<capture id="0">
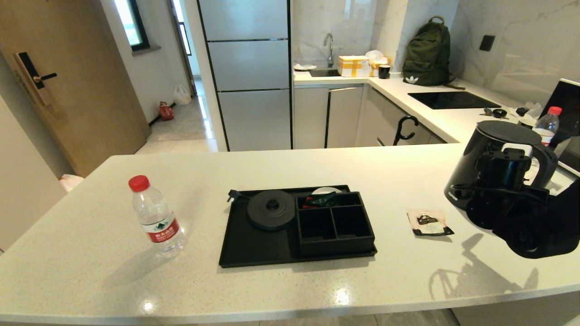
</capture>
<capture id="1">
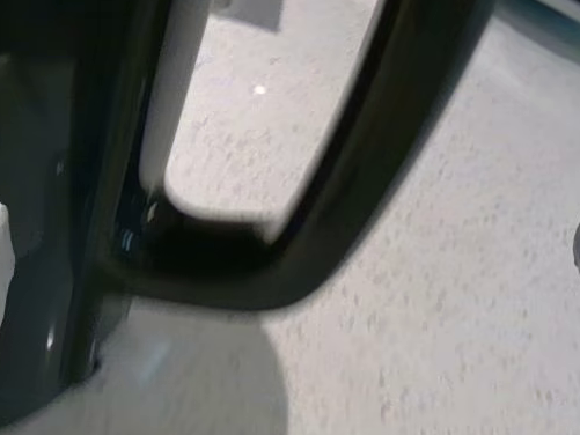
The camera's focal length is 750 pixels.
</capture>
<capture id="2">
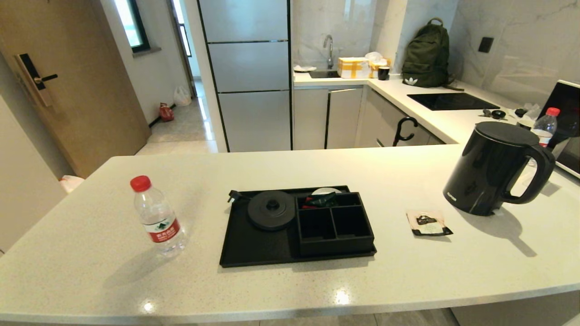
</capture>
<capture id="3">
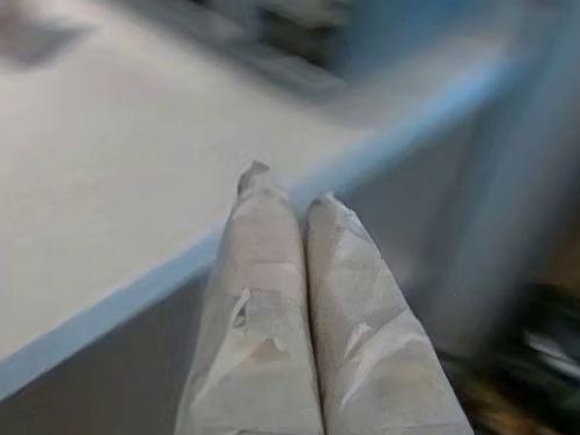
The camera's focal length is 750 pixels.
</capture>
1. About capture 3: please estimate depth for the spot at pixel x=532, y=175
That's 37.4 inches.
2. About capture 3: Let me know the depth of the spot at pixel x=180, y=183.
23.2 inches, roughly.
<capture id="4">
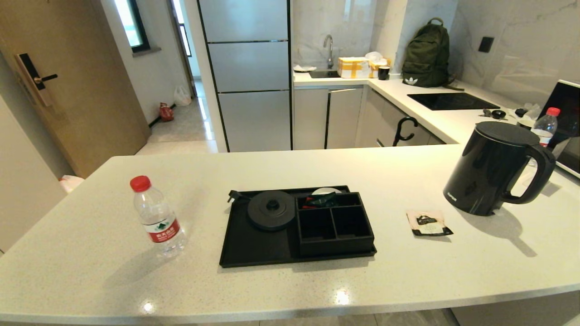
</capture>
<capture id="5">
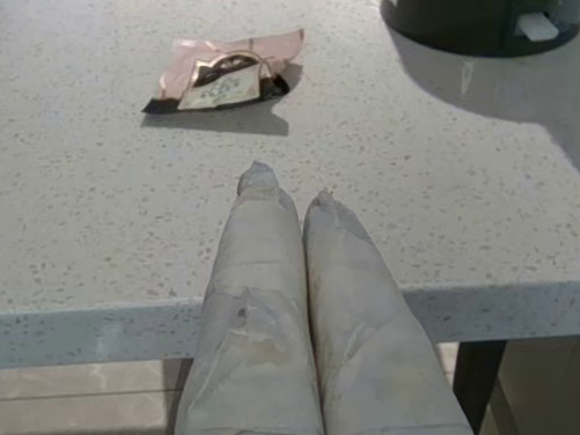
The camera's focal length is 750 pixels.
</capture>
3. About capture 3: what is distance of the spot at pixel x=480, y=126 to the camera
It's roughly 36.1 inches from the lens.
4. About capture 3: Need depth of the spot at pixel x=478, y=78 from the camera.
Depth: 32.7 inches.
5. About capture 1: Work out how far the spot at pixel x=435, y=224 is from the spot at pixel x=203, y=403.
I get 6.4 inches.
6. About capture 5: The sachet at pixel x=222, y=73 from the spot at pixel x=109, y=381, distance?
roughly 41.2 inches
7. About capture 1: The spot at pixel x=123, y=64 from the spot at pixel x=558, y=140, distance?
About 14.6 inches apart.
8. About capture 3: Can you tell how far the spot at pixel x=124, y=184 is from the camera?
Depth: 22.7 inches.
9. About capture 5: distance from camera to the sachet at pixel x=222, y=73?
About 18.7 inches from the camera.
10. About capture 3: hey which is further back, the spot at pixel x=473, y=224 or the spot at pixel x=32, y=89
The more distant is the spot at pixel x=473, y=224.
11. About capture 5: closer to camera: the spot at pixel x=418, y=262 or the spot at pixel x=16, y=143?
the spot at pixel x=418, y=262
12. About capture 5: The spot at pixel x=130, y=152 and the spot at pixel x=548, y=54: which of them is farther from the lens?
The spot at pixel x=548, y=54, by depth.
